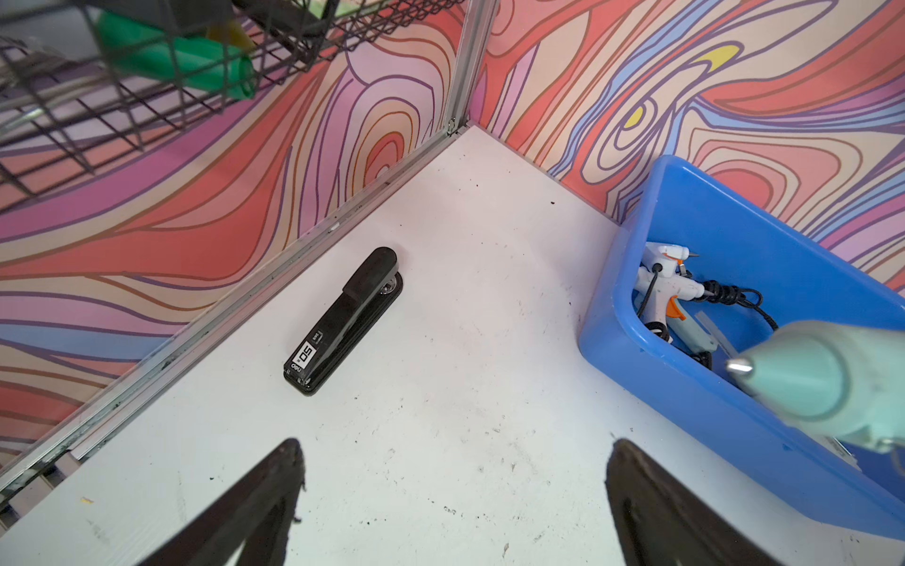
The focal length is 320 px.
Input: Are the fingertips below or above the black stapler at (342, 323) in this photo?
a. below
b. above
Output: a
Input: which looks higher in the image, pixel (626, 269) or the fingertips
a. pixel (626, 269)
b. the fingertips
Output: a
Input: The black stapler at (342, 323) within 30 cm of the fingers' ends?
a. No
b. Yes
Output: b
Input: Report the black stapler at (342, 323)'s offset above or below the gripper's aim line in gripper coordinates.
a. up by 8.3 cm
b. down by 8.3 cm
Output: b
